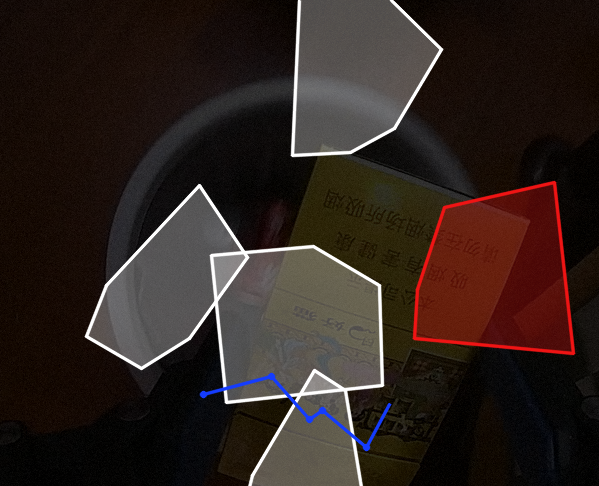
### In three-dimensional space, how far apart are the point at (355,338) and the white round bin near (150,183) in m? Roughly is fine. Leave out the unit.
0.18

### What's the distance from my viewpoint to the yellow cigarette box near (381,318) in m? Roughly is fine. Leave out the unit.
0.10

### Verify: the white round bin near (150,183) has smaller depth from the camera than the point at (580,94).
Yes.

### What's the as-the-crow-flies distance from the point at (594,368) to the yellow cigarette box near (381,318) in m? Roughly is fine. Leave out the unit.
0.31

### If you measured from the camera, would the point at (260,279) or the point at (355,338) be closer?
point at (355,338)

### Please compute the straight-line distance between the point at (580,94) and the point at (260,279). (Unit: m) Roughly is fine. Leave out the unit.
0.59

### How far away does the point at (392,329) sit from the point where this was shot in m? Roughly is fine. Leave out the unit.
0.10

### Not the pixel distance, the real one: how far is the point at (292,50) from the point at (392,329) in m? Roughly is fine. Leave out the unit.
0.50

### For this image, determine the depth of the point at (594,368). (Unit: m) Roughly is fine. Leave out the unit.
0.31

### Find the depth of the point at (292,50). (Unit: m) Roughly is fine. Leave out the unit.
0.53

